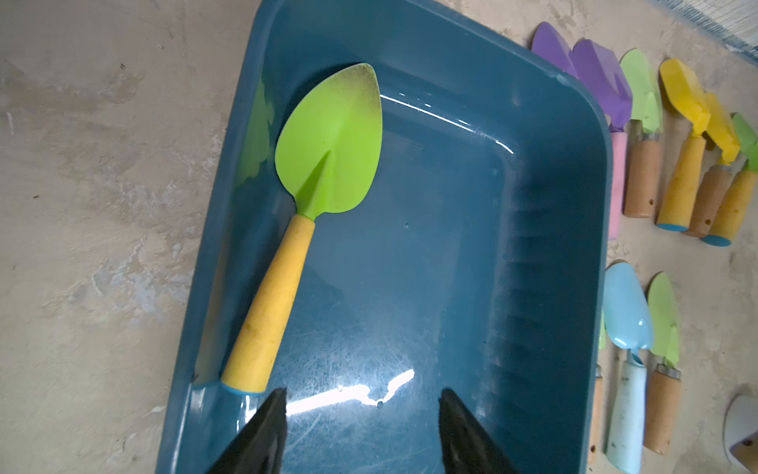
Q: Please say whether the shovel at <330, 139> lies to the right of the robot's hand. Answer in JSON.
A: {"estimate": false}
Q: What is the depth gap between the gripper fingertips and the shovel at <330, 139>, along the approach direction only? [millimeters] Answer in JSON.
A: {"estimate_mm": 126}
